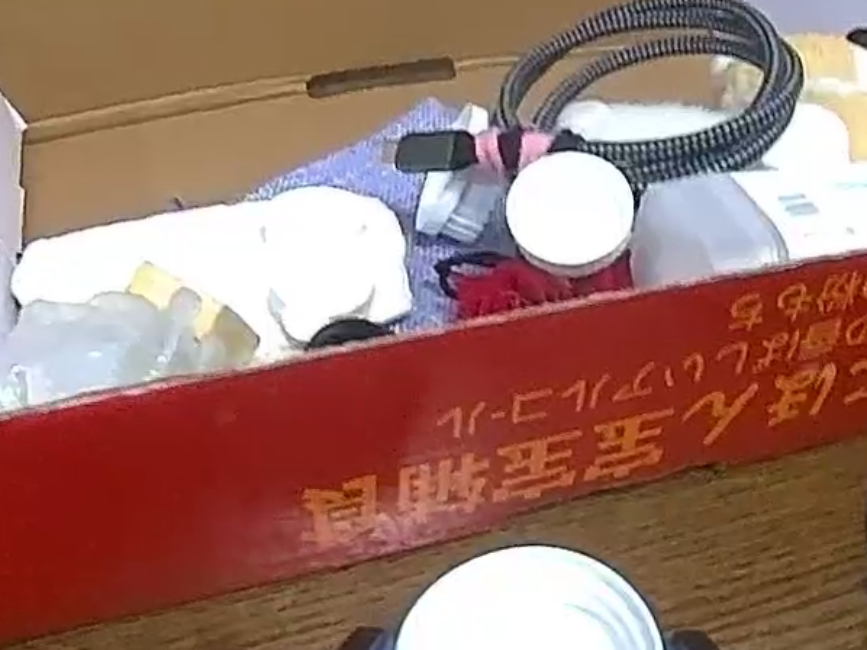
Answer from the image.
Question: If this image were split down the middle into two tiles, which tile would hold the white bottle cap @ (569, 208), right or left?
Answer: right

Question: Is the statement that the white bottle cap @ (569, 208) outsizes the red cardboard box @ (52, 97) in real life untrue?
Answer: yes

